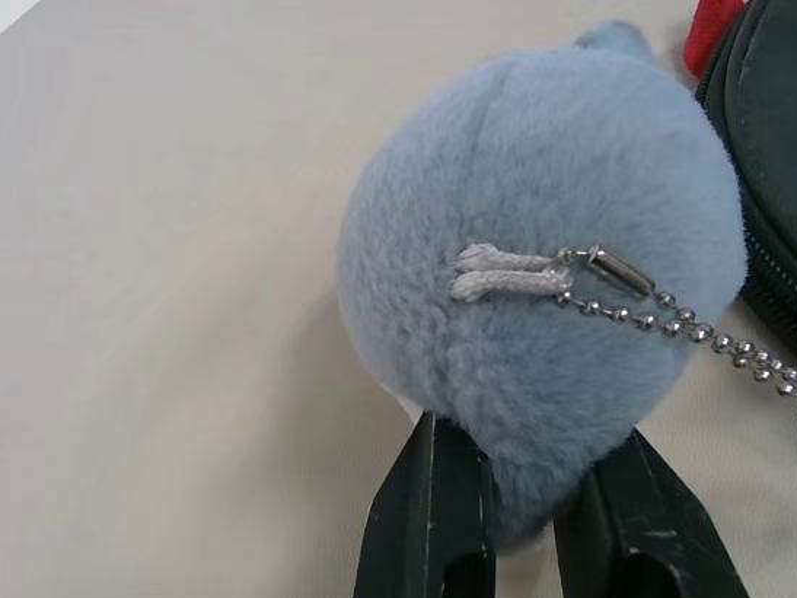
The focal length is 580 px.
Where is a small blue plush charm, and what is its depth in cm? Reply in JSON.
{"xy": [576, 152], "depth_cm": 7.1}
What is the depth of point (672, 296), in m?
0.07
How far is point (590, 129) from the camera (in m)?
0.07
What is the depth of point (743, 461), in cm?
12.1
